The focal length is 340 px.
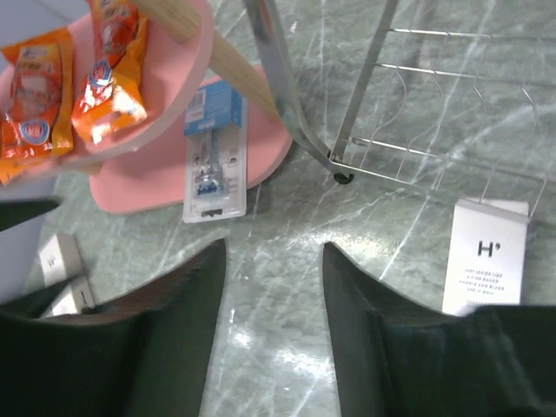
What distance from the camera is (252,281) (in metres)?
0.434

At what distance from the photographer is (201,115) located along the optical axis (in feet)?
1.534

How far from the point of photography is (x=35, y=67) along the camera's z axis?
0.341 meters

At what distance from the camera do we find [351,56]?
17.18 inches

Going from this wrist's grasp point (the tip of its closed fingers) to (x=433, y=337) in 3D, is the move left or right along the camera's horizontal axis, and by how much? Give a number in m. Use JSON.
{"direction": "right", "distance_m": 0.024}

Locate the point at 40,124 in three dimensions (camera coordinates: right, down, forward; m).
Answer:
(-0.230, -0.077, 0.319)

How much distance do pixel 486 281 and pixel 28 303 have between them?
35.4 cm

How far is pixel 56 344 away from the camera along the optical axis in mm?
45

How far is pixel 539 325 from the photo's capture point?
0.032 metres

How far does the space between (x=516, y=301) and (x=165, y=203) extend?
1.433ft

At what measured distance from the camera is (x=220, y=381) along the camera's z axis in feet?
1.397

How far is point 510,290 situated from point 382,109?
23.1 cm

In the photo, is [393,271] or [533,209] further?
[393,271]

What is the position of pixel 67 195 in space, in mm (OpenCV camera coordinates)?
(-431, -21, 673)

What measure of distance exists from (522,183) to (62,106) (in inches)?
17.89

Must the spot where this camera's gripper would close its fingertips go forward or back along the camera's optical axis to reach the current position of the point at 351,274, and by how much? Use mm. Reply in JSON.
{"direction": "back", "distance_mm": 48}

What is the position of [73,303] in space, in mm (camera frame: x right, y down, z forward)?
(-337, 155, 540)

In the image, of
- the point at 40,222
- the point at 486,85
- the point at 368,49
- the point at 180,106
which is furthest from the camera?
the point at 40,222

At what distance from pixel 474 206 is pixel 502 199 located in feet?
0.157

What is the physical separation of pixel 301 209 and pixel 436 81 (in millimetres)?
212

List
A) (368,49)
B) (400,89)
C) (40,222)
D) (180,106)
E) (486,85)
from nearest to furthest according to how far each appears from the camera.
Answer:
1. (180,106)
2. (486,85)
3. (400,89)
4. (368,49)
5. (40,222)

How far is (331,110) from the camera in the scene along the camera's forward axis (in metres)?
0.433

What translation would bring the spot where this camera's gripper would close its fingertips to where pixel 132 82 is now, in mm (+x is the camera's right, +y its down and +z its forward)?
(-122, -123, 135)

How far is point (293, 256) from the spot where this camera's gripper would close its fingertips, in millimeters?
270

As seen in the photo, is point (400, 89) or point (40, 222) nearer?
point (400, 89)

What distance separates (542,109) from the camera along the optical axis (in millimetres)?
325

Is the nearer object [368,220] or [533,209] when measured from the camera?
[533,209]
